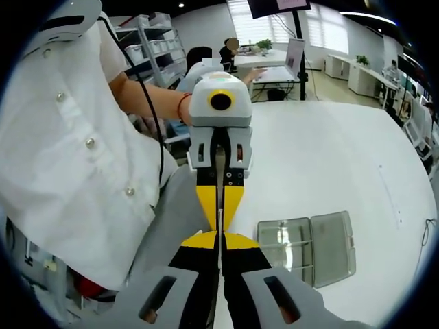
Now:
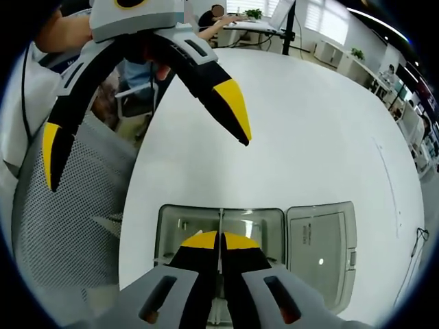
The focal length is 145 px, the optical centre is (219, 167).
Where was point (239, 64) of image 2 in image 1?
[273, 123]
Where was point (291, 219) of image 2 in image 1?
[313, 224]
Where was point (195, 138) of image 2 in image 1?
[260, 188]
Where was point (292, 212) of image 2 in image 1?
[313, 219]
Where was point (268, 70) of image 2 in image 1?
[294, 125]
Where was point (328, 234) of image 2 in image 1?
[334, 230]
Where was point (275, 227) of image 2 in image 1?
[306, 229]
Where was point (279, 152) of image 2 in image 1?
[306, 191]
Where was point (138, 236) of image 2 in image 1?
hidden
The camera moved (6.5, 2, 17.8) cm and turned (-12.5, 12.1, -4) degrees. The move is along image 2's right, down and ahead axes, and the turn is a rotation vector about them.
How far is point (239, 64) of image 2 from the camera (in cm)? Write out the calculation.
Match in image 1: (273, 123)
Lens distortion: too large to triangulate
Depth: about 35.4 cm
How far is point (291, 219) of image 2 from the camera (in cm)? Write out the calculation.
Match in image 1: (313, 224)
Lens distortion: too large to triangulate
Depth: about 12.6 cm
